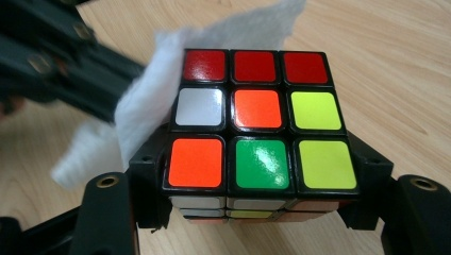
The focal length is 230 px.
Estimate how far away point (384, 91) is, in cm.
19.8
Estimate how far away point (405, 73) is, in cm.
20.6
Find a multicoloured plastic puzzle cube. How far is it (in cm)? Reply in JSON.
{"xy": [259, 168], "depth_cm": 5.9}
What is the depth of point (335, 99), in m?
0.07
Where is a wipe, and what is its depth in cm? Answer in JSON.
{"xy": [139, 103], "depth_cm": 7.2}
